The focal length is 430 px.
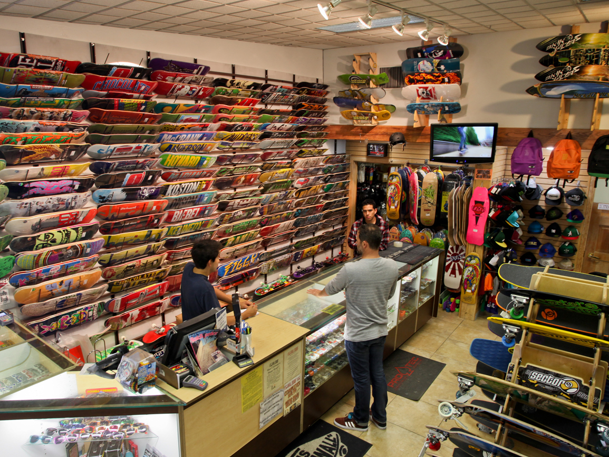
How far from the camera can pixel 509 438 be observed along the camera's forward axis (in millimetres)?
3202

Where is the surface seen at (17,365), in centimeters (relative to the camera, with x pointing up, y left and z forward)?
(-102, 214, 303)

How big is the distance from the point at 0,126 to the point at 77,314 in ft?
6.24

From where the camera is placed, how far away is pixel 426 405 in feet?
14.7

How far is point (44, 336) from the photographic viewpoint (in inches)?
159

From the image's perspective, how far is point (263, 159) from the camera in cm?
684

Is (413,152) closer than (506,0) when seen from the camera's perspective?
No

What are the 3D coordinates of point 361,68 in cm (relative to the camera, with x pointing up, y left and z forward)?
(291, -101, 792)

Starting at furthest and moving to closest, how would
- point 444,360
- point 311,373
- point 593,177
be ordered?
1. point 593,177
2. point 444,360
3. point 311,373

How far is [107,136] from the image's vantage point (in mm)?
4344

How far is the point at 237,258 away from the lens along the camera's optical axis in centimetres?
645

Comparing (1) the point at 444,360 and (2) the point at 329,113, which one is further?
(2) the point at 329,113

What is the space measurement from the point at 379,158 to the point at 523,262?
3.08 m

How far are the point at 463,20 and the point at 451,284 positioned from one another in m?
3.71

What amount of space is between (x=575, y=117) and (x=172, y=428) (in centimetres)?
643

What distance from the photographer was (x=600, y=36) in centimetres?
549

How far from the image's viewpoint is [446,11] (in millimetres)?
4995

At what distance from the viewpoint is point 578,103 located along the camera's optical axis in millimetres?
6164

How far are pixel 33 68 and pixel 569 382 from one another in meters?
4.99

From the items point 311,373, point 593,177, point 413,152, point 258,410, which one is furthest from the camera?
point 413,152

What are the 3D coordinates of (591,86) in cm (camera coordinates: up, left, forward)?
(174, -349, 551)

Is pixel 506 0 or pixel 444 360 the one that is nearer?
pixel 506 0

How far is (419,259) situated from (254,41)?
4.02 m
